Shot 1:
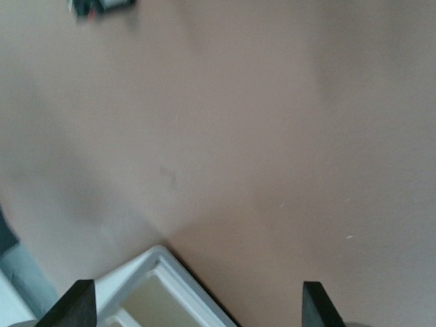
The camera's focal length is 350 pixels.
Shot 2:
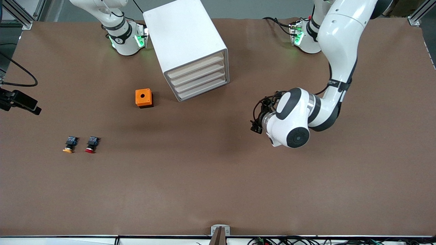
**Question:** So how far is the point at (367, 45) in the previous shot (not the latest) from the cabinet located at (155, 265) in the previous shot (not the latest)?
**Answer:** 32.3 cm

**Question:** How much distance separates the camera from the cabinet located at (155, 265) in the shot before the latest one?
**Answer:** 41.1 cm

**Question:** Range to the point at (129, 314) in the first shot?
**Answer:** 36.9 cm

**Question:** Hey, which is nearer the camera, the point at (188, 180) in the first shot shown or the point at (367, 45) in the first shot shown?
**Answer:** the point at (367, 45) in the first shot shown

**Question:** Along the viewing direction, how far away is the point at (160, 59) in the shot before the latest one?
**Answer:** 29.1 cm

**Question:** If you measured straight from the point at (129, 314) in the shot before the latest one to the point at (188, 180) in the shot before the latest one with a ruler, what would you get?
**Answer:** 15.8 cm

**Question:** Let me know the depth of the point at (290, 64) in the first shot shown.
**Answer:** 23.4 cm

